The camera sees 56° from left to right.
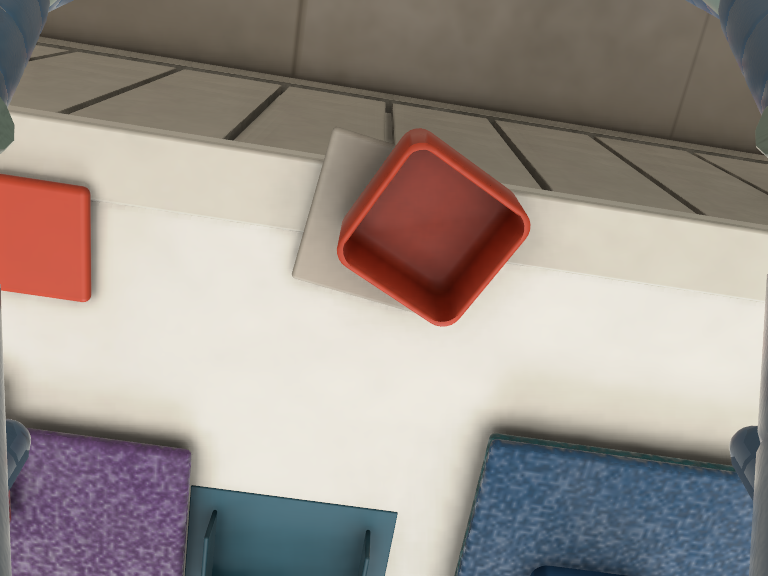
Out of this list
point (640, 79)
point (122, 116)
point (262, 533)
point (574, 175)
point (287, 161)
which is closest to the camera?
point (287, 161)

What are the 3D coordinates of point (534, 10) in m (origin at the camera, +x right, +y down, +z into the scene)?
(0.223, -0.411, 1.072)

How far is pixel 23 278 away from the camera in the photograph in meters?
0.39

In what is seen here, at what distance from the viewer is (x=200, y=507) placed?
45.4 cm

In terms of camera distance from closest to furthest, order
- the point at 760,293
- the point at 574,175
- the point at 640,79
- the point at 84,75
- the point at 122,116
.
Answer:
the point at 760,293 → the point at 122,116 → the point at 574,175 → the point at 84,75 → the point at 640,79

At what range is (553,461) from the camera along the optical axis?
0.41 meters

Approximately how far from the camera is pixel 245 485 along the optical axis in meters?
0.45

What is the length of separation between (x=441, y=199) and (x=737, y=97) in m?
0.94

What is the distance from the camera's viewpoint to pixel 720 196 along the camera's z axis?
2.572ft

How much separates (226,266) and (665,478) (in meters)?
0.28

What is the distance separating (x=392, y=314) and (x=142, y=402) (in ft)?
0.52

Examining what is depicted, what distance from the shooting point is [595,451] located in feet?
1.38

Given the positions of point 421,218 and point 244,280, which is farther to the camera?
point 244,280

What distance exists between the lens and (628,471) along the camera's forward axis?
0.42 meters

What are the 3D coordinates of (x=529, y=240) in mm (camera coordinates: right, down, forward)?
(77, -25, 385)

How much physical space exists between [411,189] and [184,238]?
0.12m

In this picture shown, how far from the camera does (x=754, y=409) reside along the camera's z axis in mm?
426

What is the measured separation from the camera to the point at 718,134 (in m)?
1.14

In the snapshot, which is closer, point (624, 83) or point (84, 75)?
point (84, 75)

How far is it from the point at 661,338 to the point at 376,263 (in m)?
0.17

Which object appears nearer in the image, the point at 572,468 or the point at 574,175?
the point at 572,468

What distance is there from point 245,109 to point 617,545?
0.60 meters

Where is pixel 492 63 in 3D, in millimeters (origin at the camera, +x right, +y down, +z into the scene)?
(165, -341, 1100)
